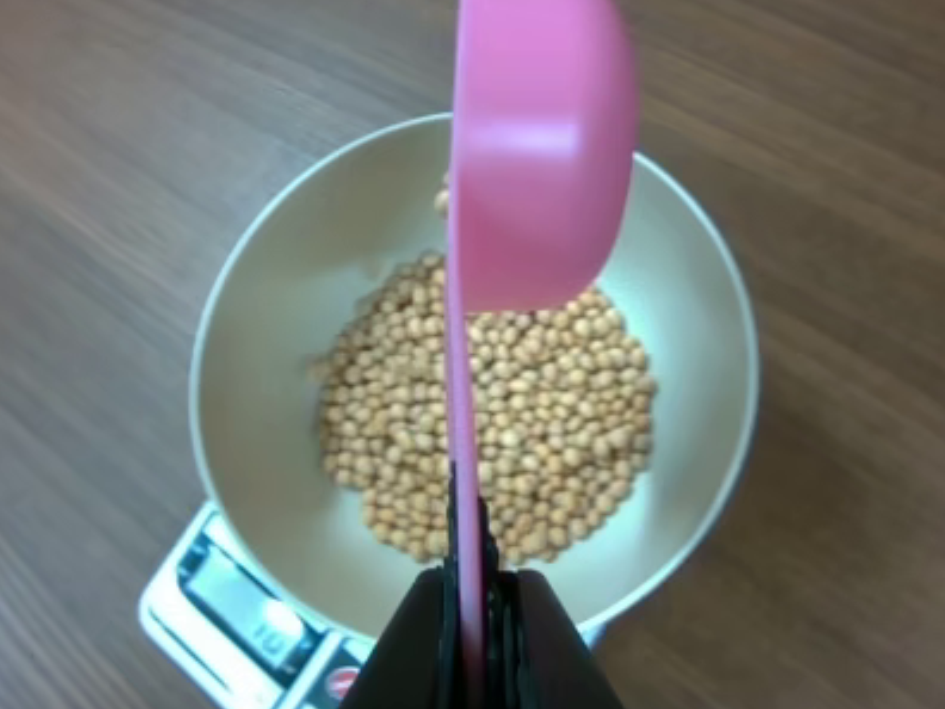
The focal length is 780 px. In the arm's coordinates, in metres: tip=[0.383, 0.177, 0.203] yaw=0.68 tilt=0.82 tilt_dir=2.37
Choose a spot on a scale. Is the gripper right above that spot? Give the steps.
Scale: at (261, 655)
Where the gripper would land: (481, 607)
Offset right in the image ≈ -0.109 m
Offset up in the image ≈ -0.011 m
Image right, in the arm's axes = (cos(yaw), sin(yaw)) = (cos(0.68), sin(0.68)) = (0.778, 0.629)
Image up, in the arm's axes = (-sin(yaw), cos(yaw)) = (-0.629, 0.778)
Move = offset right × image right + offset up × image up = -0.109 × (0.778, 0.629) + (-0.011) × (-0.629, 0.778) = (-0.078, -0.077) m
Goal = tip + move = (0.383, 0.177) + (-0.078, -0.077) = (0.305, 0.100) m
Distance to move = √((-0.078)² + (-0.077)²) = 0.110 m
Lined up (within 0.02 m)? 0.110 ≥ 0.02, so no
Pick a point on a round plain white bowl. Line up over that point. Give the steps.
Round plain white bowl: at (351, 220)
Where the gripper would land: (481, 607)
Offset right in the image ≈ -0.065 m
Offset up in the image ≈ 0.134 m
Image right, in the arm's axes = (cos(yaw), sin(yaw)) = (cos(0.68), sin(0.68)) = (0.778, 0.629)
Image up, in the arm's axes = (-sin(yaw), cos(yaw)) = (-0.629, 0.778)
Move = offset right × image right + offset up × image up = -0.065 × (0.778, 0.629) + 0.134 × (-0.629, 0.778) = (-0.135, 0.063) m
Goal = tip + move = (0.383, 0.177) + (-0.135, 0.063) = (0.248, 0.240) m
Distance to move = √((-0.135)² + 0.063²) = 0.149 m
Lined up before moving (within 0.02 m)? 0.149 ≥ 0.02, so no
